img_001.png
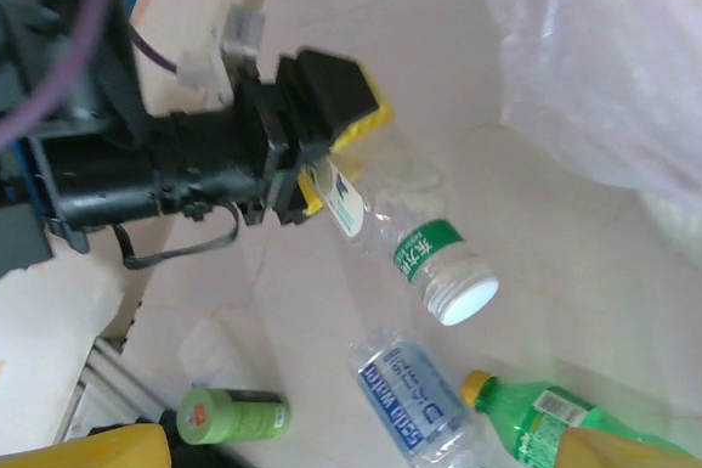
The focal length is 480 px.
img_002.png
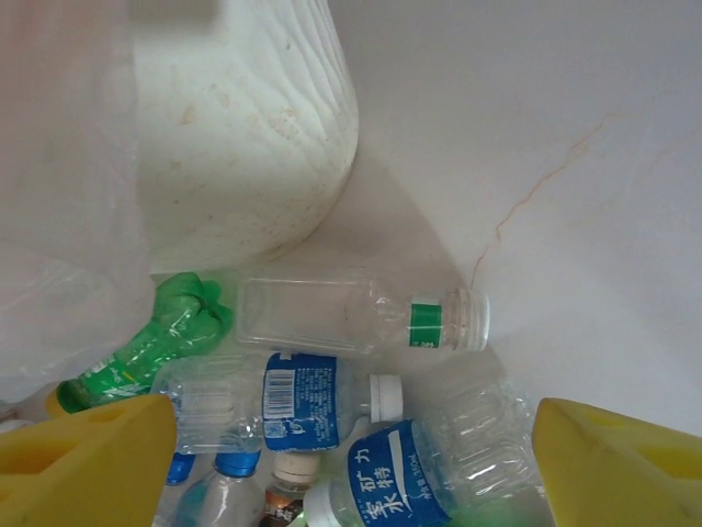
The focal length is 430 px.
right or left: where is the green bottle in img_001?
Right
